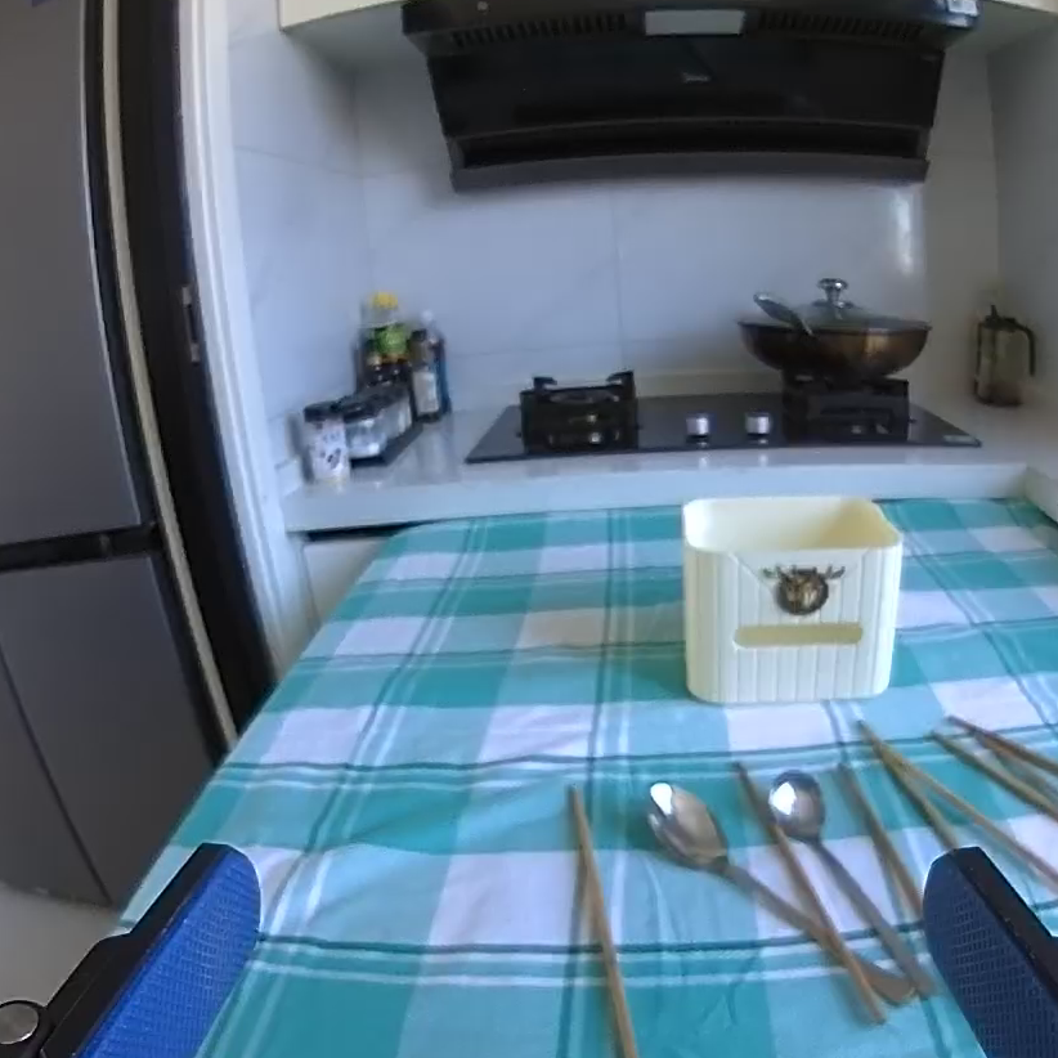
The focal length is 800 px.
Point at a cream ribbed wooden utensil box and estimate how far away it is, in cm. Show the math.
Pixel: (789, 579)
Endpoints: (684, 601), (897, 598)
Size in pixels = √((897 - 684)² + (601 - 598)²) = 213 px
Physical size ≈ 15.9 cm
Distance = focal length · physical size / size in pixels = 800 · 15.9 / 213 = 59.7 cm
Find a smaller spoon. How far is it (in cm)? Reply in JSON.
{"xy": [797, 799], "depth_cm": 46.5}
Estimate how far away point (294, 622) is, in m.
1.076
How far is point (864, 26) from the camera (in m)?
0.956
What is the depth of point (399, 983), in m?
0.377
